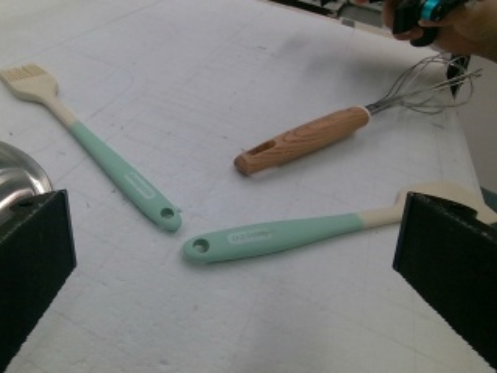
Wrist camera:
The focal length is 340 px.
**To grasp the brown handle, what opening width is needed (mm)?**
18 mm

**Work out how far the mint-handled spatula at [30, 81] is from the camera's viewpoint.
1) 677 mm
2) 417 mm
3) 257 mm**
3

**From the camera, how far is the brown handle?
1) 164 mm
2) 111 mm
3) 243 mm**
3

